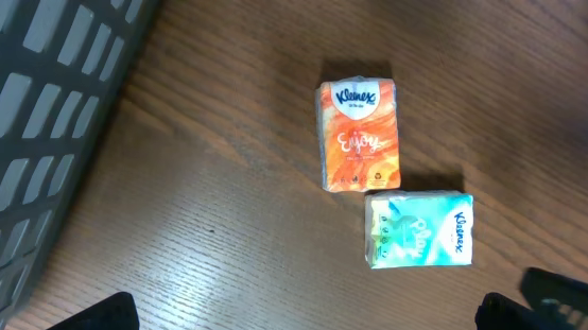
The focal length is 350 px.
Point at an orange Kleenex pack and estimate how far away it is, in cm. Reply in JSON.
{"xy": [355, 100], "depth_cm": 22.9}
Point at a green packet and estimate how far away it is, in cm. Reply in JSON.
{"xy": [418, 222], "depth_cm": 23.7}
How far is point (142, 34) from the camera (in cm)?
24.0
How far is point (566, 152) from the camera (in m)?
0.275
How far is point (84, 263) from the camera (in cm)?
25.2
